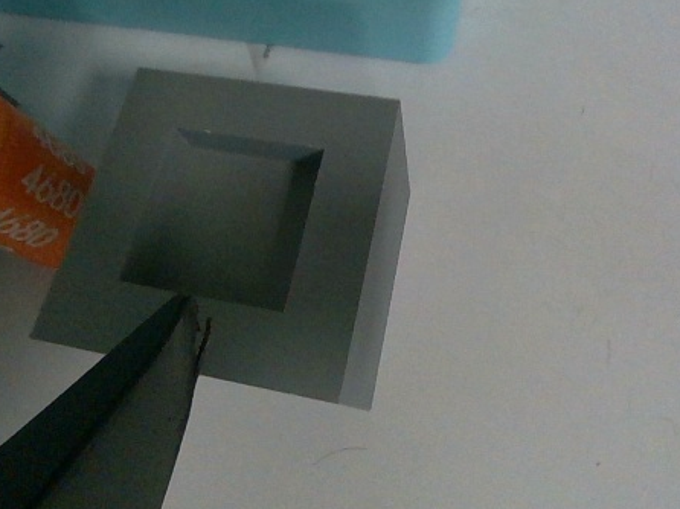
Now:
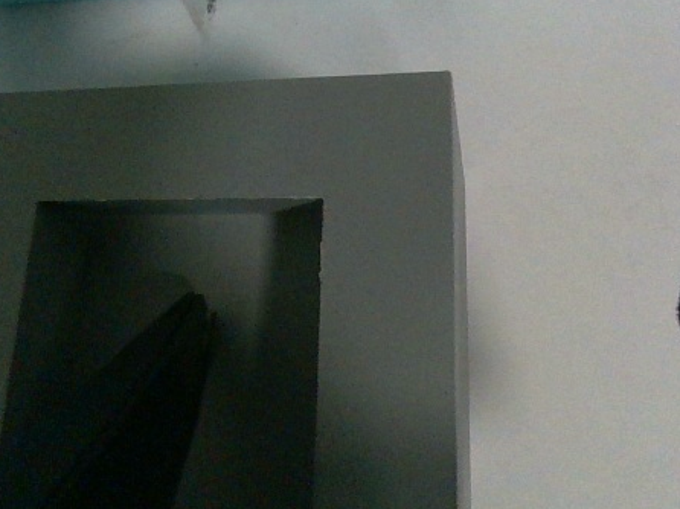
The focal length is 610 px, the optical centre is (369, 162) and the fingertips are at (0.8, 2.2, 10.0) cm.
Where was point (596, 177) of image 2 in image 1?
[494, 204]
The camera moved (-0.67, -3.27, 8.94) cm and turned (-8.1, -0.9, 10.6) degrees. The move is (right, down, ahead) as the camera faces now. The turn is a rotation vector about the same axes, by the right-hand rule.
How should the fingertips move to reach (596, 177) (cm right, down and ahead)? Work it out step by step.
In image 1: (494, 204)
Lens distortion: small
Without the rotation = (494, 204) rotated by (8.1, 0.9, -10.6) degrees = (502, 93)
Shift in x = 502 - 596 = -94 px
Pixels from centre = 502 - 369 = 133 px
Depth = (focal length * move right - pixels from centre * move ahead) / shift = (610 * (-0.67) - 133 * 8.94) / (-94) = (-408.7 - 1189.02) / (-94) = -1597.72 / (-94) = 17.0 cm
Right of the camera = (x - centre x) * depth / focal length = (596 - 369) * 17.0 / 610 = 6.3 cm
Down from the camera = (y - centre y) * depth / focal length = (177 - 162) * 17.0 / 610 = 0.4 cm
Offset = (right, down, depth) - fingertips = (6.3, 0.4, 17.0) - (0.8, 2.2, 10.0) = (5.5, -1.8, 7.0) cm
If I closed now, would that point be between the fingertips? no
